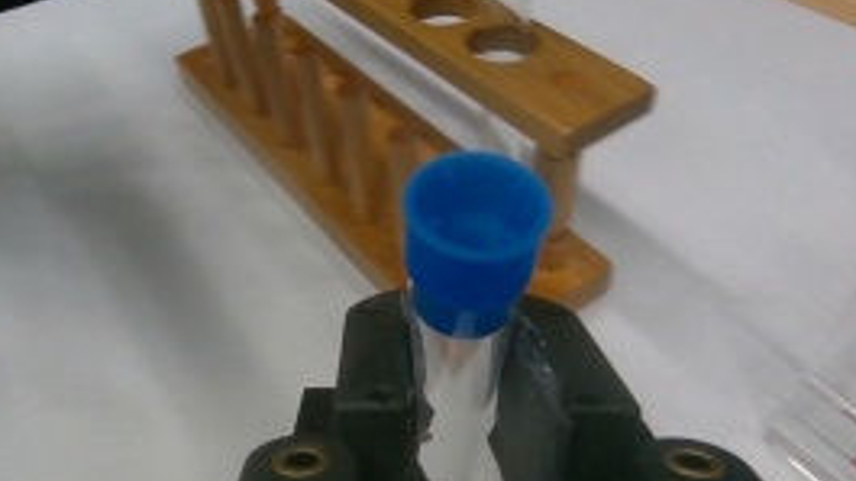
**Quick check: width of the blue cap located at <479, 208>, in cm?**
about 1 centimetre

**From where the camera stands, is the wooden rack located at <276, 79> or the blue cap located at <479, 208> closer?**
the blue cap

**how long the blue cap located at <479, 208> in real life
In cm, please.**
about 2 centimetres

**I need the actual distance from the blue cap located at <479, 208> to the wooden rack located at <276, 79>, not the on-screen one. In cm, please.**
about 24 centimetres

